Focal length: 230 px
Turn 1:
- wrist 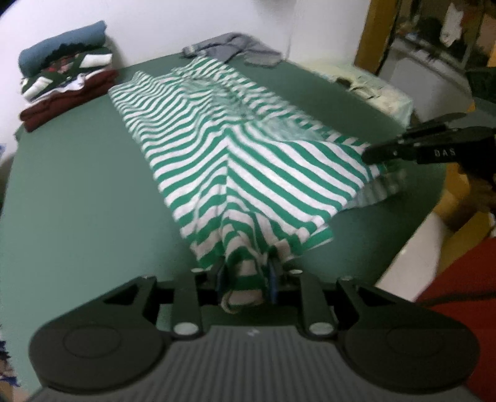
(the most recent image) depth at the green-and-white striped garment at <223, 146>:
264 millimetres
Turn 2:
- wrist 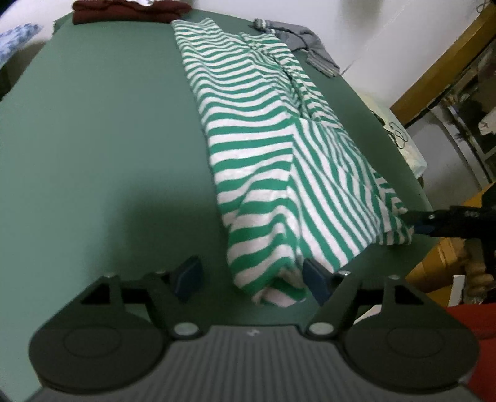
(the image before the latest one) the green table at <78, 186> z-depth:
245 millimetres
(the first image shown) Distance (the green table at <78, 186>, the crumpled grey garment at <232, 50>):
572 millimetres
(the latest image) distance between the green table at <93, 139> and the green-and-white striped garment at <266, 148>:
180 millimetres
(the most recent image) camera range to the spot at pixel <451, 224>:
218 millimetres
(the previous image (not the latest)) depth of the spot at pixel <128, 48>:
511 millimetres
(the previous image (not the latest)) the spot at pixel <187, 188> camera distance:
238 millimetres
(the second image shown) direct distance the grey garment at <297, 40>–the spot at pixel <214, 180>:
568 millimetres
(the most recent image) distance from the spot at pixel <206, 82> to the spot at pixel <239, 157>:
124 millimetres
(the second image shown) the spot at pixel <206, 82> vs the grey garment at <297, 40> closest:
the spot at pixel <206, 82>
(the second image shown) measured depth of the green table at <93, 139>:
177 millimetres
